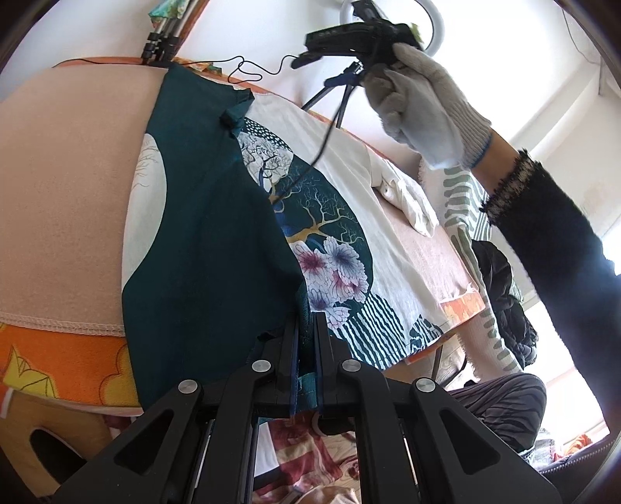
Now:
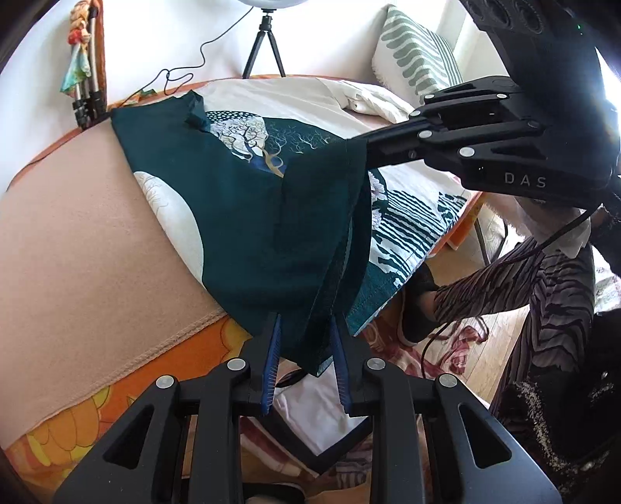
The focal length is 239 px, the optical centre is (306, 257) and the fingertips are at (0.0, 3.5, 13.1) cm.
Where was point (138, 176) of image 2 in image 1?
[146, 139]
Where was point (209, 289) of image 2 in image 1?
[123, 302]
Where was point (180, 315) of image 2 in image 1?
[92, 308]
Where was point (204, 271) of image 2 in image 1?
[129, 281]
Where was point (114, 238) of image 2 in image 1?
[86, 183]
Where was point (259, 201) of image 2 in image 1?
[225, 242]
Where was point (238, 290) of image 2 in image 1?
[142, 323]
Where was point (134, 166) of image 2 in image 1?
[150, 127]
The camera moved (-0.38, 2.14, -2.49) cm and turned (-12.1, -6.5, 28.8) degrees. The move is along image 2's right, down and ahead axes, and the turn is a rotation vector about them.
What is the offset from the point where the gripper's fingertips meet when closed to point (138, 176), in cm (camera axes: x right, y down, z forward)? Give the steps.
Same point in image 1: (146, 139)
Lens distortion: too large to triangulate
Depth by eye ≈ 19.3 cm
Right of the camera ≈ -17.5 cm
Down from the camera ≈ -8.4 cm
Offset = (right, down, depth) - fingertips = (-17.5, -8.4, 19.3) - (0.0, 3.5, 13.1) = (-17.5, -11.9, 6.2) cm
Between the fingers? no
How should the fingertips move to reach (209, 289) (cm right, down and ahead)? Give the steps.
Same point in image 1: (123, 302)
Lens distortion: too large to triangulate
Depth by eye ≈ 14.5 cm
Right of the camera ≈ -6.3 cm
Down from the camera ≈ 2.1 cm
Offset = (right, down, depth) - fingertips = (-6.3, 2.1, 14.5) - (0.0, 3.5, 13.1) = (-6.3, -1.4, 1.4) cm
Between the fingers? no
